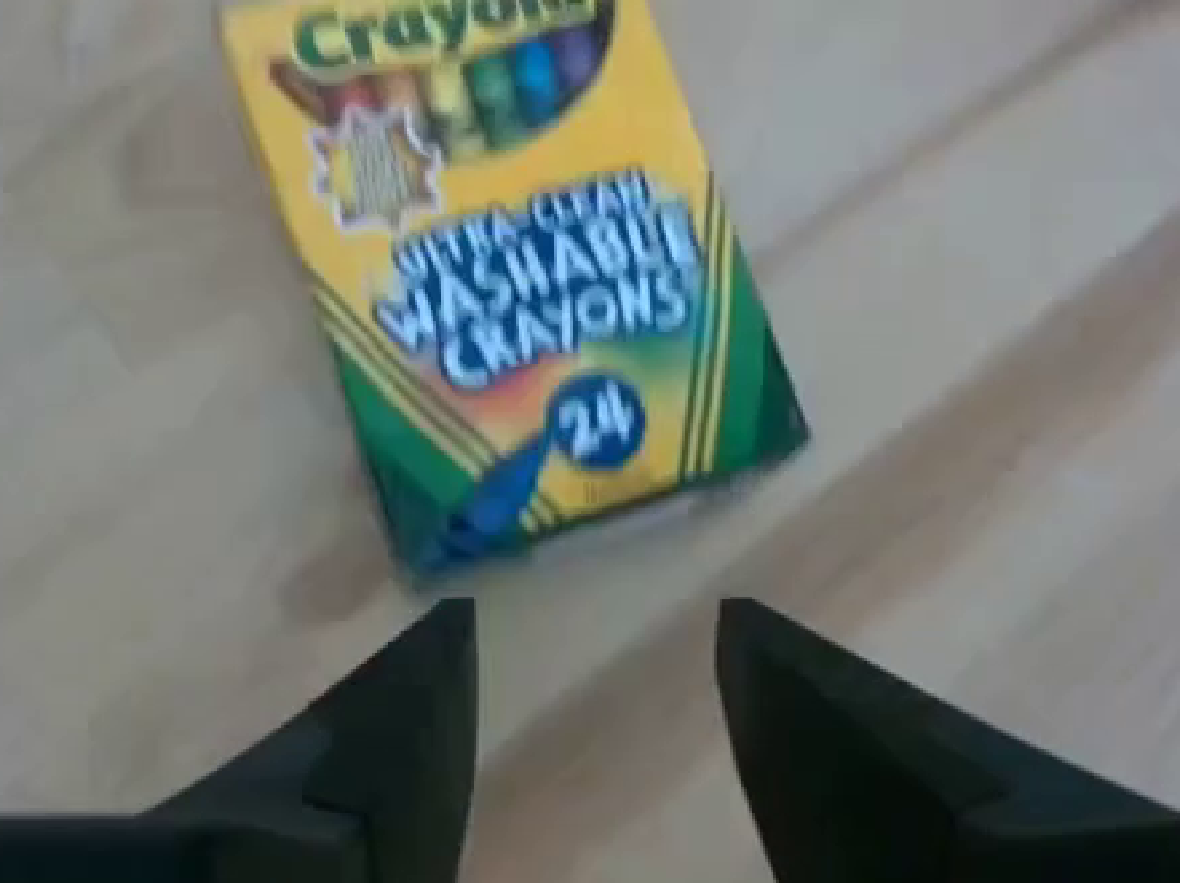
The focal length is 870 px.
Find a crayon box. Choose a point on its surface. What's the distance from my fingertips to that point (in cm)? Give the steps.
Where the fingertips would meet: pixel (603, 641), depth: about 11.0 cm
Crayon box: pixel (501, 204), depth: about 14.1 cm
Forward = object depth - fingertip depth = 14.1 - 11.0 = 3.1 cm
Right of the fingertips: about -1.4 cm
Down from the fingertips: about -6.6 cm
Straight-line distance = sqrt(forward^2 + right^2 + down^2) = sqrt(3.1^2 + (-1.4)^2 + (-6.6)^2) = 7.4 cm
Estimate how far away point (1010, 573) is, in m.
0.181
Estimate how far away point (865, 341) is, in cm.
18.1
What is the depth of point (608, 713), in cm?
16.6
